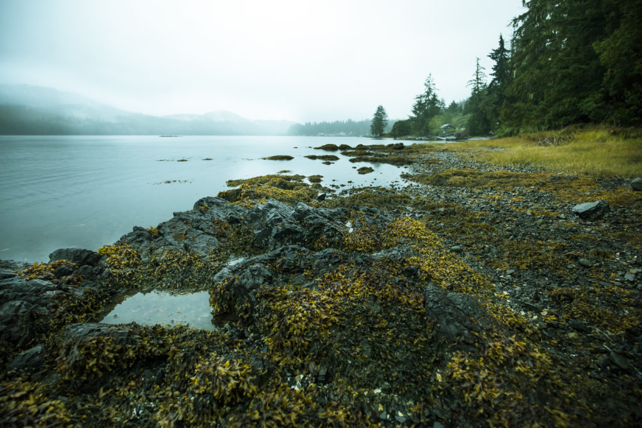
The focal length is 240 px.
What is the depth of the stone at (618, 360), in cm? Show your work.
Edges: (610, 355), (628, 366)
Physical size ≈ 30.0 cm
Apparent size = sqrt((628 - 610)^2 + (366 - 355)^2) = 21 px
Distance = focal length * physical size / apparent size = 240 * 30.0 / 21 = 342.9 cm
